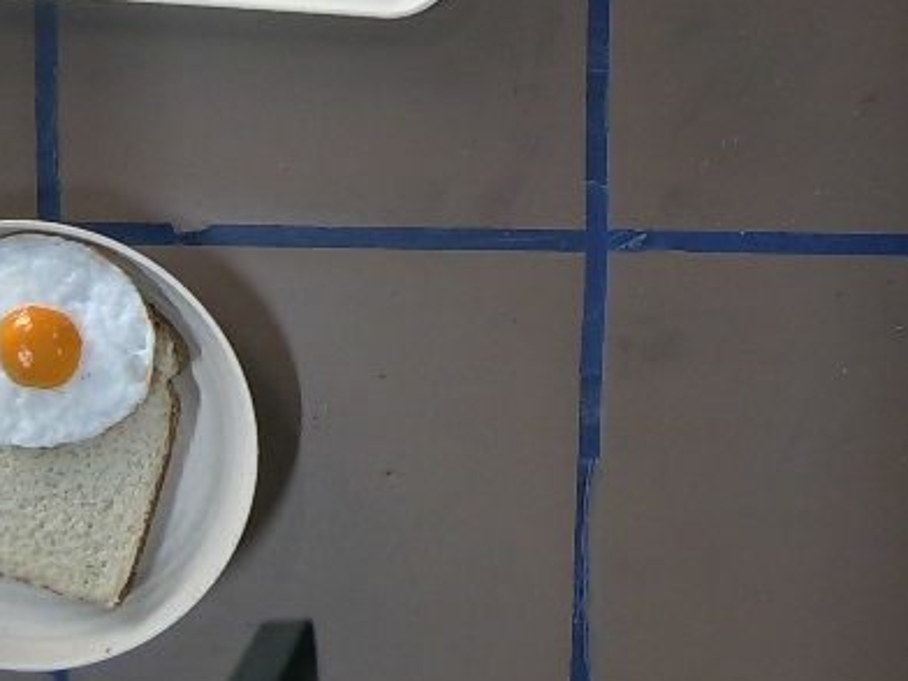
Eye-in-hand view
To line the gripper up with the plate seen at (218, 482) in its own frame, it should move 16.6 cm to the left and 8.3 cm down.
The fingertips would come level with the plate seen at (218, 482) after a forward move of 31.8 cm.
